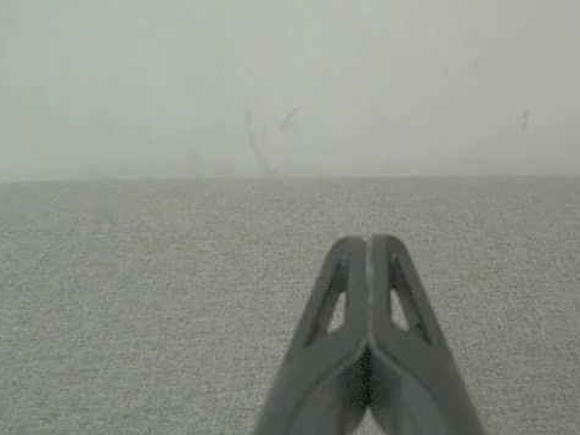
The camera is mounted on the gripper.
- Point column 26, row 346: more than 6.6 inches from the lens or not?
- yes
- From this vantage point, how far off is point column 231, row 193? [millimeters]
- 441 millimeters, roughly.
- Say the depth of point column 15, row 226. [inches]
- The camera is 17 inches from point column 15, row 226.
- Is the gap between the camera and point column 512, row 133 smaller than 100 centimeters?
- yes
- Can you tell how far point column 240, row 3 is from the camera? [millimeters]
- It's roughly 526 millimeters from the lens.
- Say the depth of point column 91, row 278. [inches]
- It's 14 inches away.
